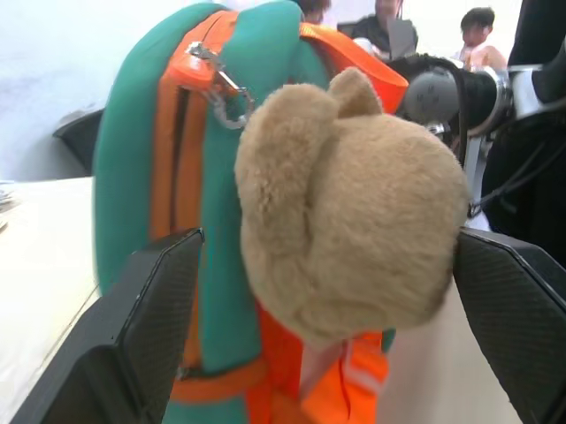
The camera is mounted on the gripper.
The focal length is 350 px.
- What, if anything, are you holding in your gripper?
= Nothing clearly gripped; fingers are apart
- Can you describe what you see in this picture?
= A fluffy tan plush hangs in front of a teal and orange bag between my dark gripper fingers, with a robot arm and some people in the background.
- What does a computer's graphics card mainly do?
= It processes and produces the images shown on the screen.
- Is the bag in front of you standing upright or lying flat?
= It is standing upright.
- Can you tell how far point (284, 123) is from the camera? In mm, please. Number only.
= 89
